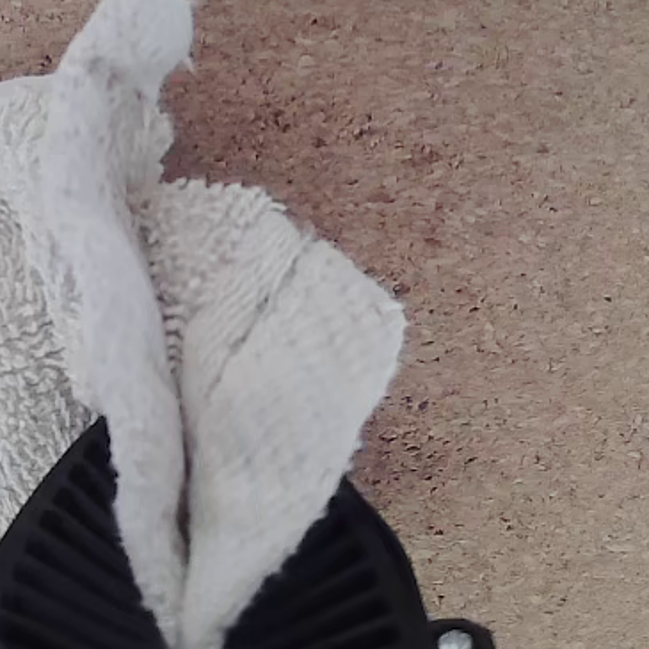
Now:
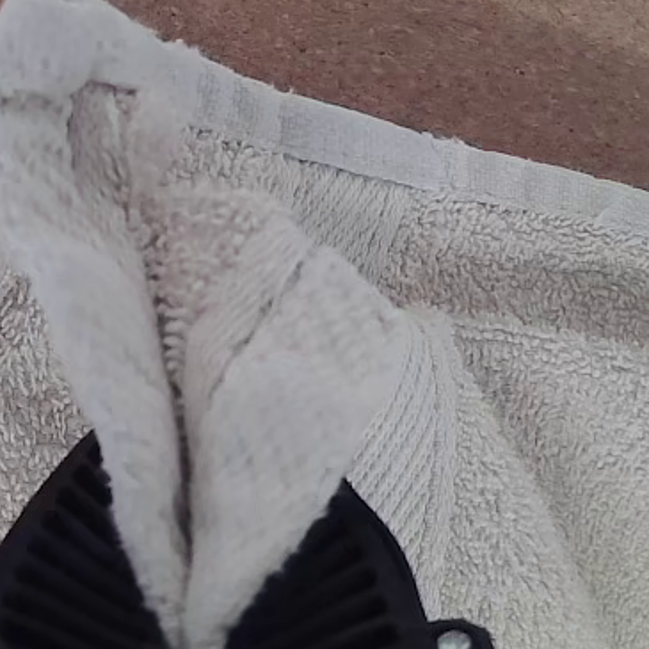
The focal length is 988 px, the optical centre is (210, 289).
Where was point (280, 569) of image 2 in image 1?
moved
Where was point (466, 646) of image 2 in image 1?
on the gripper
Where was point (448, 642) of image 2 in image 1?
on the gripper
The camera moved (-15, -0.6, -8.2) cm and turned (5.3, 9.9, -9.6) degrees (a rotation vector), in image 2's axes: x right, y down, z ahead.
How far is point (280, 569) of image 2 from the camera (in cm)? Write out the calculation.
In image 1: it moved, so can't triangulate
Depth by eye ≈ 11.1 cm
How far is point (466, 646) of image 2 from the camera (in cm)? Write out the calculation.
In image 1: it moves with the camera, so can't triangulate
Depth by eye ≈ 9.2 cm
